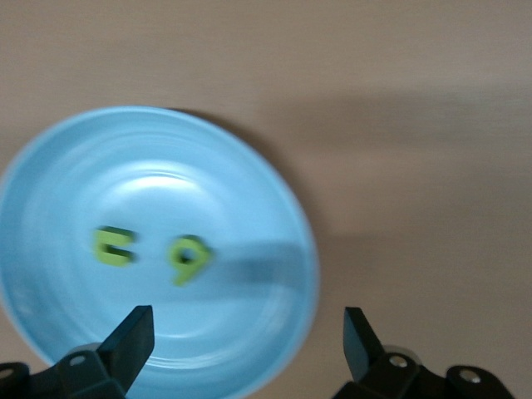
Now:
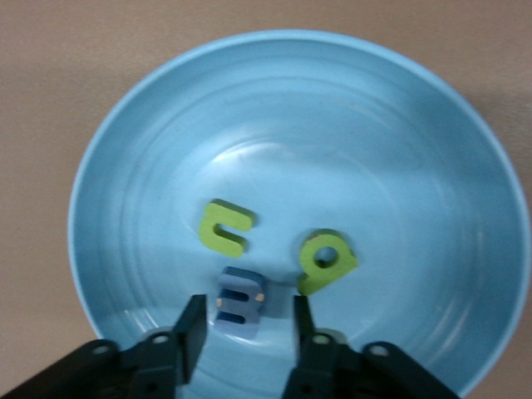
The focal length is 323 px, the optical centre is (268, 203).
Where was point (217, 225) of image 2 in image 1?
[107, 245]
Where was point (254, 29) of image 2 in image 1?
[107, 103]
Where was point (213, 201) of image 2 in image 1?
[100, 228]
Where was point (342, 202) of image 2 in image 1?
[191, 214]
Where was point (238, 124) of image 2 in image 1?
[106, 170]
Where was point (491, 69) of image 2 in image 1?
[269, 109]
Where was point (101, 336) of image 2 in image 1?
[30, 342]
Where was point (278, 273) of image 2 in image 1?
[156, 273]
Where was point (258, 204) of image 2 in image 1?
[134, 224]
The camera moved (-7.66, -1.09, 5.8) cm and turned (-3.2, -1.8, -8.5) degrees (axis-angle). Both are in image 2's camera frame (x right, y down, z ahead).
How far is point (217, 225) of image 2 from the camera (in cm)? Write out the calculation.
In image 1: (107, 245)
Lens distortion: small
Corrected for the turn = (107, 245) rotated by (3.2, 1.8, 8.5) degrees = (117, 203)
Shift in x = 117 - 217 = -100 px
Pixels from centre = 117 - 268 = -151 px
Depth = (focal length * move right - pixels from centre * move ahead) / shift = (323 * (-7.66) - (-151) * 5.8) / (-100) = (-2474.18 - (-875.8)) / (-100) = -1598.38 / (-100) = 16.0 cm
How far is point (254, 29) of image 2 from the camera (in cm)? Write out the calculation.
In image 1: (107, 103)
Lens distortion: small
Corrected for the turn = (107, 103) rotated by (3.2, 1.8, 8.5) degrees = (134, 62)
Shift in x = 134 - 254 = -120 px
Pixels from centre = 134 - 268 = -134 px
Depth = (focal length * move right - pixels from centre * move ahead) / shift = (323 * (-7.66) - (-134) * 5.8) / (-120) = (-2474.18 - (-777.2)) / (-120) = -1696.98 / (-120) = 14.1 cm
